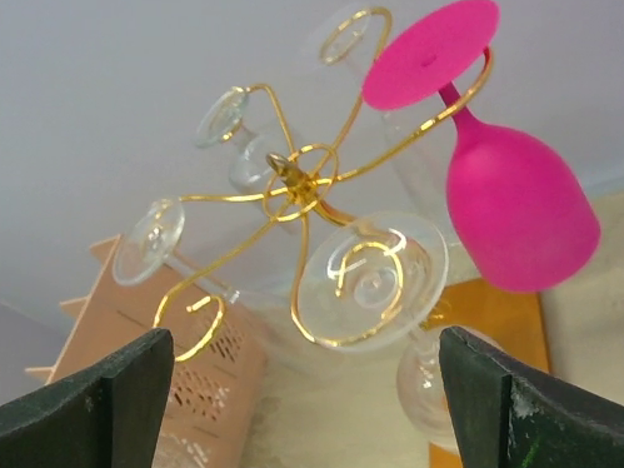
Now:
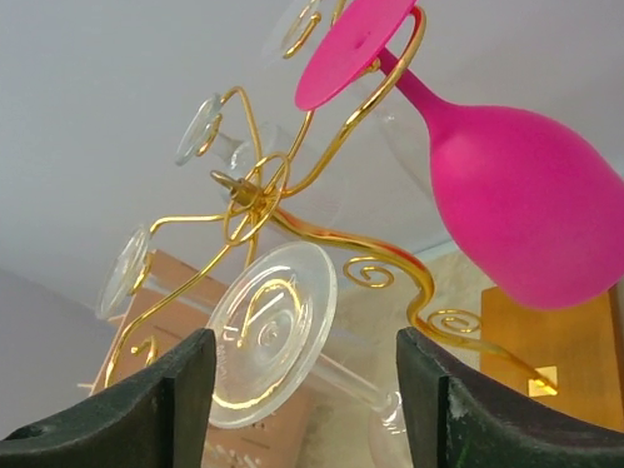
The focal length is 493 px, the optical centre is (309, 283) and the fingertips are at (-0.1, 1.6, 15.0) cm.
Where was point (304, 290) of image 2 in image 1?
[415, 250]
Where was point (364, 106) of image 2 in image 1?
[439, 117]
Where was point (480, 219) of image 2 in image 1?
[488, 217]
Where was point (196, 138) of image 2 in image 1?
[221, 125]
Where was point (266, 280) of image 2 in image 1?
[360, 243]
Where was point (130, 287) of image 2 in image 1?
[164, 257]
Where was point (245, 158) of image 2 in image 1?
[260, 150]
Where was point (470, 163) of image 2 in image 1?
[488, 170]
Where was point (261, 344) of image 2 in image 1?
[360, 295]
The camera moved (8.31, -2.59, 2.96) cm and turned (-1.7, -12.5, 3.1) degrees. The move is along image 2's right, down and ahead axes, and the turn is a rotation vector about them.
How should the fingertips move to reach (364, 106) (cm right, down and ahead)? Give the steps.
In image 1: (439, 117)
Lens distortion: small
With the camera's turn undone = (439, 117) rotated by (1.7, 12.5, -3.1) degrees = (554, 75)
Parallax in x = 554 - 364 = 190 px
Pixels from centre = 554 - 309 = 245 px
Depth = (focal length · move right - pixels from centre · move ahead) / parallax = (493 · 8.31 - 245 · 2.96) / 190 = (4096.83 - 725.2) / 190 = 3371.63 / 190 = 17.7 cm
Right of the camera = (x - centre x) · depth / focal length = (364 - 309) · 17.7 / 493 = 2.0 cm
Down from the camera = (y - centre y) · depth / focal length = (106 - 283) · 17.7 / 493 = -6.4 cm
From the fingertips = (right, down, depth) - fingertips = (2.0, -6.4, 17.7) - (-0.1, 1.6, 15.0) = (2.1, -8.0, 2.7) cm
Would the fingertips close on that exact spot? no
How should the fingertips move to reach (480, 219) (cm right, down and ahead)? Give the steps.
In image 1: (488, 217)
Lens distortion: small
With the camera's turn undone = (488, 217) rotated by (1.7, 12.5, -3.1) degrees = (619, 180)
Parallax in x = 619 - 480 = 139 px
Pixels from centre = 619 - 309 = 310 px
Depth = (focal length · move right - pixels from centre · move ahead) / parallax = (493 · 8.31 - 310 · 2.96) / 139 = (4096.83 - 917.6) / 139 = 3179.23 / 139 = 22.9 cm
Right of the camera = (x - centre x) · depth / focal length = (480 - 309) · 22.9 / 493 = 7.9 cm
Down from the camera = (y - centre y) · depth / focal length = (219 - 283) · 22.9 / 493 = -3.0 cm
From the fingertips = (right, down, depth) - fingertips = (7.9, -3.0, 22.9) - (-0.1, 1.6, 15.0) = (8.0, -4.6, 7.9) cm
Would the fingertips close on that exact spot? no
